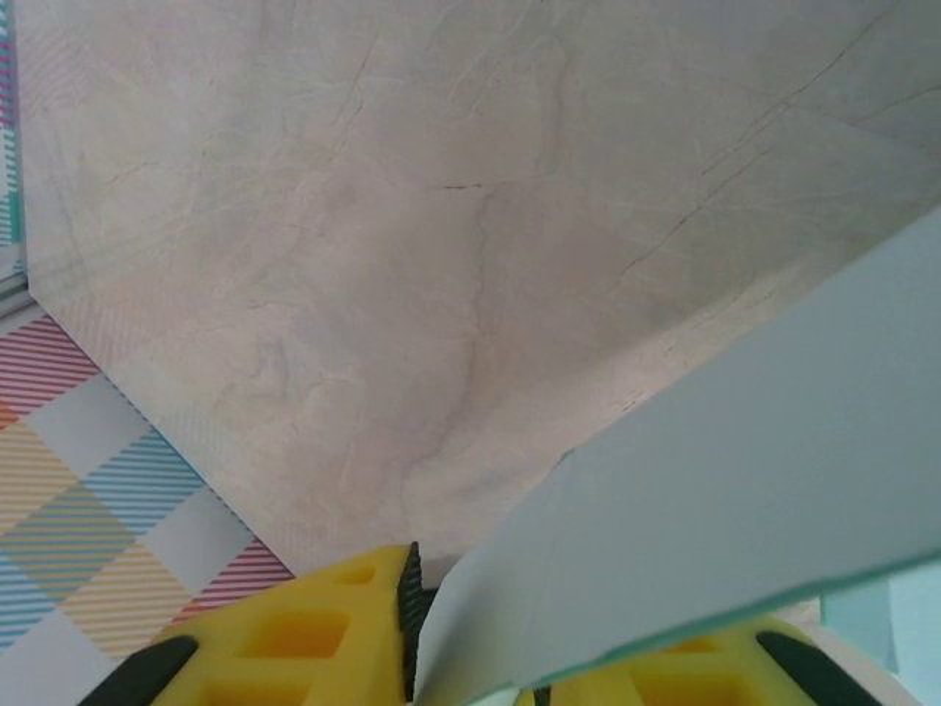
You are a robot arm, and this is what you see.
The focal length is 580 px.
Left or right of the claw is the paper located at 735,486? Relative to the end effector, the paper located at 735,486 falls on the right.
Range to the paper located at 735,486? The z-distance from the camera to the paper located at 735,486 is 6.0 cm.
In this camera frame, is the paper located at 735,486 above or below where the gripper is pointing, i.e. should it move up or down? Going by the hand-eye camera, the hand must shift toward the paper located at 735,486 up.
